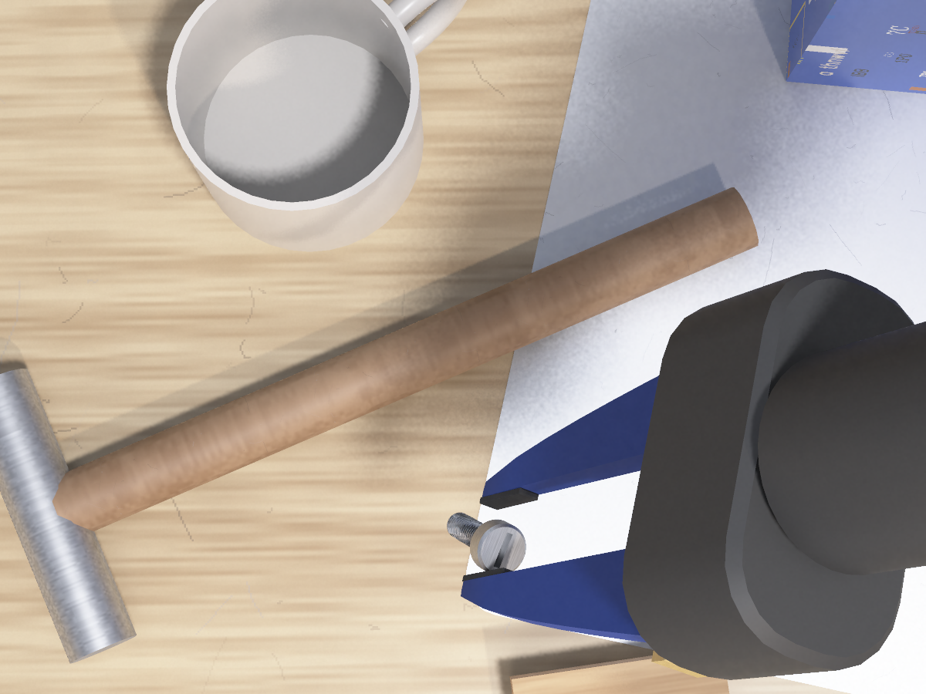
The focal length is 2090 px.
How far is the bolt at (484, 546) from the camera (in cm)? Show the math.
Physical size ≈ 1.3 cm
Opposite edges: (481, 567), (489, 520)
Apparent size = √((489 − 481)² + (567 − 520)²) = 48 px
Depth = focal length × physical size ÷ apparent size = 2090 × 1.3 ÷ 48 = 56.6 cm
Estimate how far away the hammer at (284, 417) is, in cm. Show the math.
Physical size ≈ 30.1 cm
Opposite edges: (14, 527), (754, 227)
Apparent size = √((754 − 14)² + (527 − 227)²) = 798 px
Depth = focal length × physical size ÷ apparent size = 2090 × 30.1 ÷ 798 = 78.8 cm
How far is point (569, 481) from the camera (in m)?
0.573
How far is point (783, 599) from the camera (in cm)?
45.4
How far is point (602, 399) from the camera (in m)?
0.811
